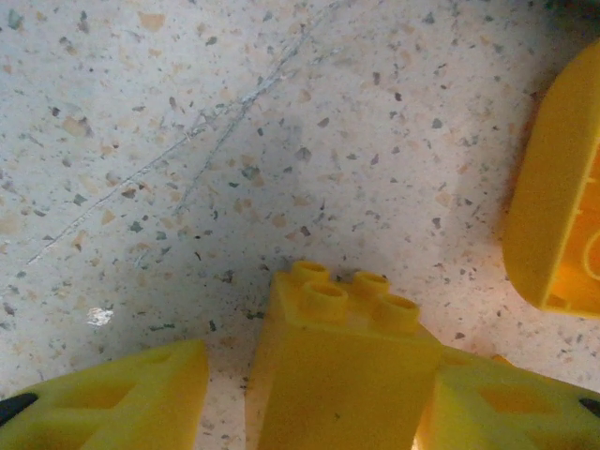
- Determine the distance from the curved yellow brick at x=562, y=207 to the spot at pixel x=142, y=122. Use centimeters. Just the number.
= 9.9
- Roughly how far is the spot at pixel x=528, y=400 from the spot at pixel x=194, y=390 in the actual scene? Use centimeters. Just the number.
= 6.9
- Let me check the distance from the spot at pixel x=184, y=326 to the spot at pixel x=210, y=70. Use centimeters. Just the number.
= 6.4
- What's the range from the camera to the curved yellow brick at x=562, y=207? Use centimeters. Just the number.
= 8.2
